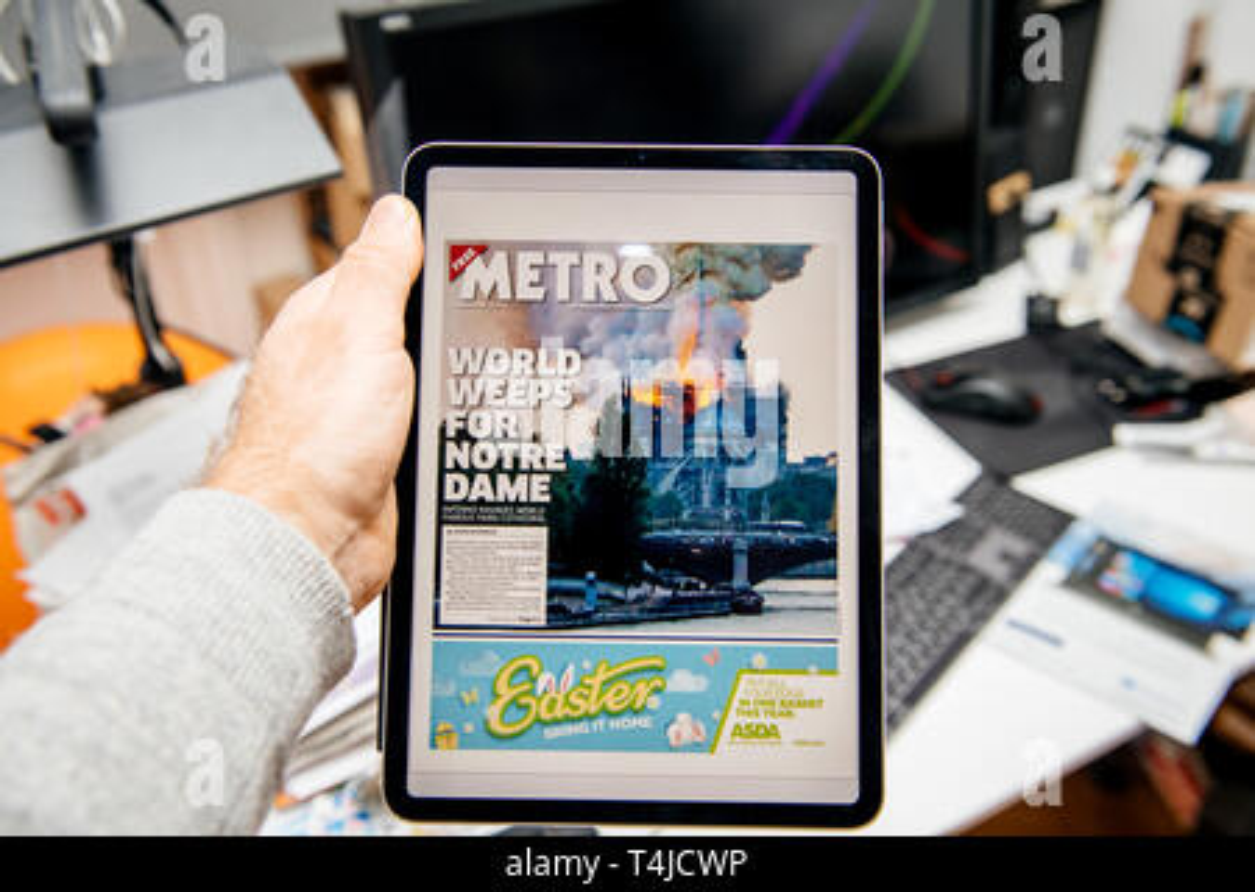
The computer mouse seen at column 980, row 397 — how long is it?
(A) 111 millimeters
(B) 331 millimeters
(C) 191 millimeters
(A)
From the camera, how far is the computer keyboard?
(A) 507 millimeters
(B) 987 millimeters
(B)
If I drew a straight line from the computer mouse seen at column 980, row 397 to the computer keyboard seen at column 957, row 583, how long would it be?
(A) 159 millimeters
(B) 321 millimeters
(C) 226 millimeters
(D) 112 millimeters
(C)
